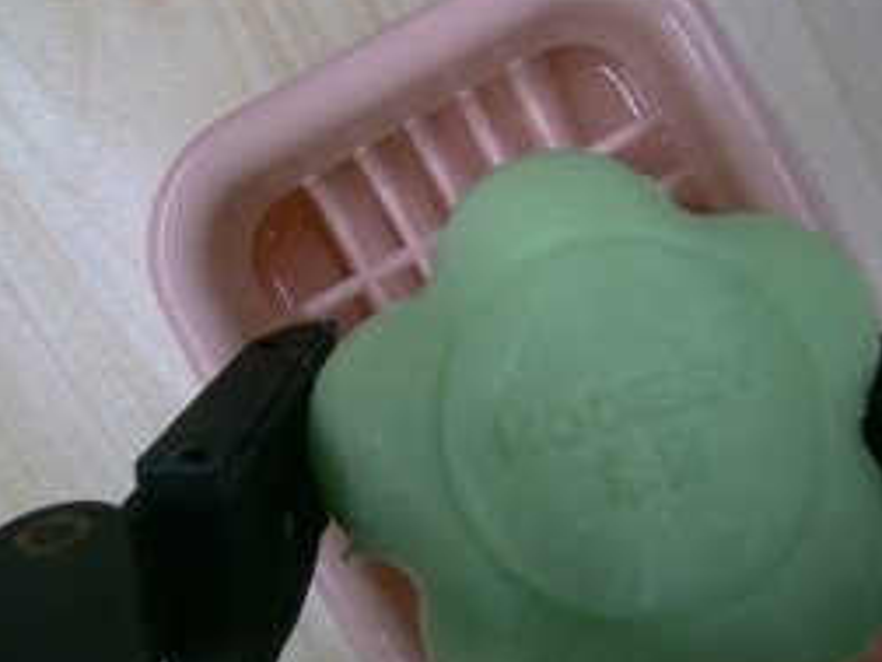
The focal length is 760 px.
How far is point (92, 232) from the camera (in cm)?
13.5
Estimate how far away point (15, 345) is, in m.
0.136
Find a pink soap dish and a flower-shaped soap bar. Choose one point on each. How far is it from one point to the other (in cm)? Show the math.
Pink soap dish: at (565, 57), depth ≈ 10.9 cm
Flower-shaped soap bar: at (593, 460), depth ≈ 6.9 cm
Offset across the image ≈ 5.0 cm
Depth offset = 10.9 − 6.9 = 4.0 cm
Straight-line distance = √(offset across the image² + depth offset²) = √(5.0² + 4.0²) = 6.4 cm
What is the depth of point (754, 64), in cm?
13.3
